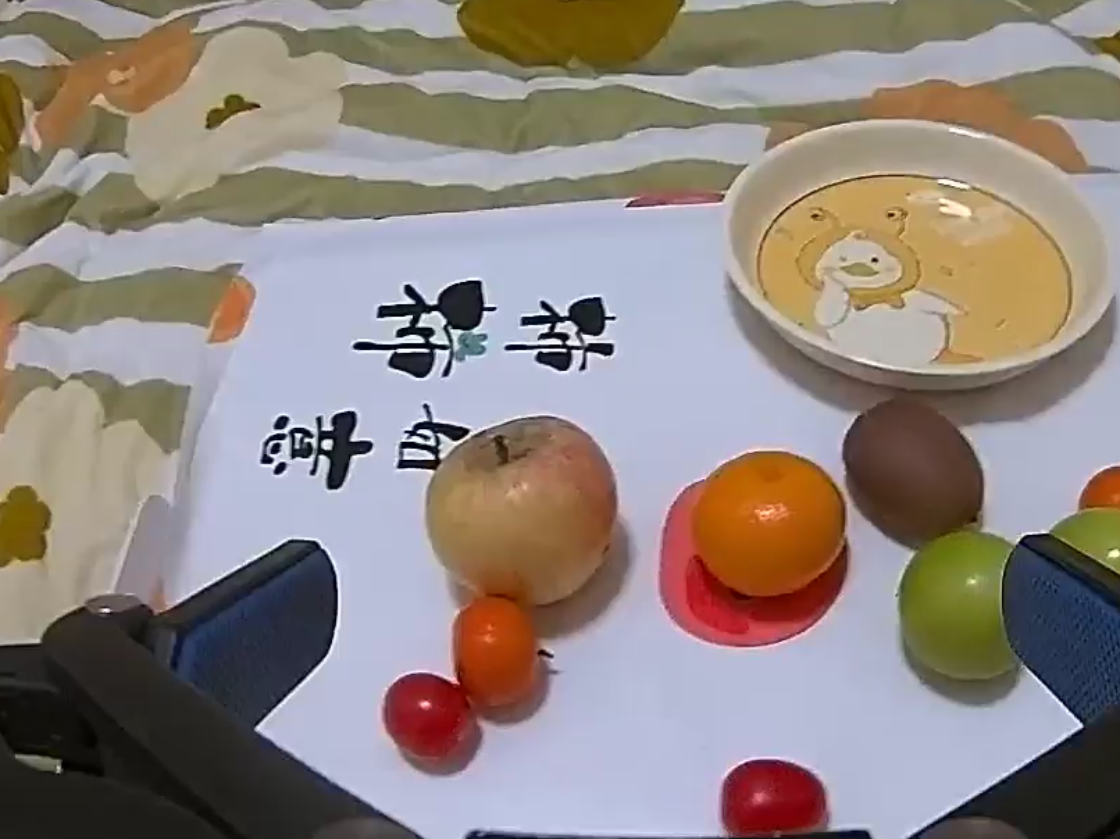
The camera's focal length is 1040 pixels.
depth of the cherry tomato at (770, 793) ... 30.9 centimetres
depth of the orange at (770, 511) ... 37.3 centimetres
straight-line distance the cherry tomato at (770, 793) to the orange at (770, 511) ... 10.5 centimetres
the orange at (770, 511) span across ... 5.7 centimetres
